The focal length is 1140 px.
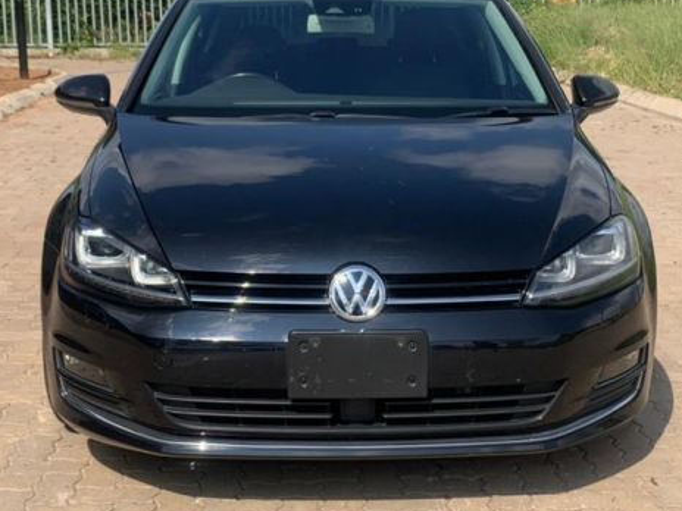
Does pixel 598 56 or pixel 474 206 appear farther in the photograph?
pixel 598 56

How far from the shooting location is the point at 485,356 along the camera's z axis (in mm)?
3135

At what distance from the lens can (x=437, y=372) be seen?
312 centimetres

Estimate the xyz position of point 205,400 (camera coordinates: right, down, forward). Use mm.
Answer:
(-383, 408, 3211)

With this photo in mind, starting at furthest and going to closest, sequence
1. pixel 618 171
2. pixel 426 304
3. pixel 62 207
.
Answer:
pixel 618 171 → pixel 62 207 → pixel 426 304

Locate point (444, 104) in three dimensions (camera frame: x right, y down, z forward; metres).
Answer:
(0.40, -0.58, 4.39)

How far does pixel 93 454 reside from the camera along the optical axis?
3.87 metres

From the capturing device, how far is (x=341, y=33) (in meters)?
4.72

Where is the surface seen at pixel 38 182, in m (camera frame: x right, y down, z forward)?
(-2.47, -0.60, 9.33)

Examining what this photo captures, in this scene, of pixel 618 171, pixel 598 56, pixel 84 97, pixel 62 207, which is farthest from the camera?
pixel 598 56

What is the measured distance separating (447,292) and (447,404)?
12.6 inches

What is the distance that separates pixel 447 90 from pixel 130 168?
1.43 m

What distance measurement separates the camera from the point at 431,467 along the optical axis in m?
3.71

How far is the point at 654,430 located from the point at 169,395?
1.83 m

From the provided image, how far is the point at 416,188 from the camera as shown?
11.4ft

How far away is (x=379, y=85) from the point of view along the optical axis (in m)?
4.50

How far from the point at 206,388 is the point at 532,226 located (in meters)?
1.05

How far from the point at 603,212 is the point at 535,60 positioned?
134 cm

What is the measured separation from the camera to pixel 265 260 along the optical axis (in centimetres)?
318

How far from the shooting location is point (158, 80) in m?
4.56

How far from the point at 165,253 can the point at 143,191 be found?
0.35 meters

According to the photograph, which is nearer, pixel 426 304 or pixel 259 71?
pixel 426 304
